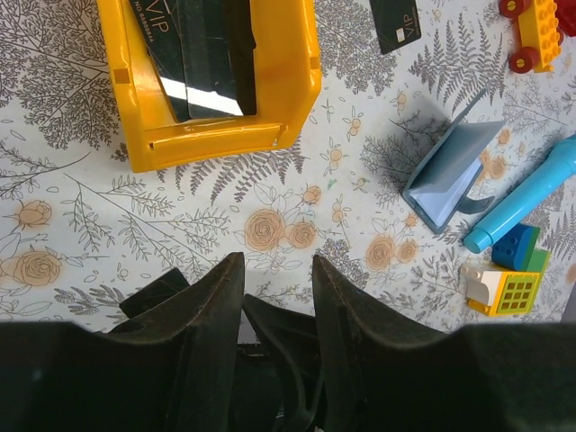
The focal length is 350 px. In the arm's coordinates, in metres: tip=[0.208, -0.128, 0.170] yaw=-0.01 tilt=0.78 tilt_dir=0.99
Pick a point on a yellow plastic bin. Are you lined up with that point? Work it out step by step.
Yellow plastic bin: at (286, 53)
Going straight down, the gripper lands at: (188, 199)
Error right in the image ~ 0.056 m
Error up in the image ~ 0.105 m
Image right, in the arm's axes = (cos(yaw), sin(yaw)) = (cos(-0.01), sin(-0.01)) = (1.000, -0.010)
Image up, in the arm's axes = (-sin(yaw), cos(yaw)) = (0.010, 1.000)
Move = error right * image right + error up * image up = 0.056 * (1.000, -0.010) + 0.105 * (0.010, 1.000) = (0.057, 0.104) m
Target = tip + move = (0.208, -0.128) + (0.057, 0.104) = (0.265, -0.024) m
Distance to move = sqrt(0.057**2 + 0.104**2) = 0.119 m
Lined up (within 0.02 m)? 0.119 >= 0.02, so no
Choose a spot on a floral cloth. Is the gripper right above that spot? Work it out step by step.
Floral cloth: at (91, 229)
Going straight down, the gripper lands at: (188, 199)
Error right in the image ~ -0.072 m
Error up in the image ~ -0.016 m
Image right, in the arm's axes = (cos(yaw), sin(yaw)) = (cos(-0.01), sin(-0.01)) = (1.000, -0.010)
Image up, in the arm's axes = (-sin(yaw), cos(yaw)) = (0.010, 1.000)
Move = error right * image right + error up * image up = -0.072 * (1.000, -0.010) + (-0.016) * (0.010, 1.000) = (-0.072, -0.015) m
Target = tip + move = (0.208, -0.128) + (-0.072, -0.015) = (0.136, -0.143) m
Distance to move = sqrt((-0.072)**2 + (-0.015)**2) = 0.074 m
Lined up (within 0.02 m)? 0.074 >= 0.02, so no
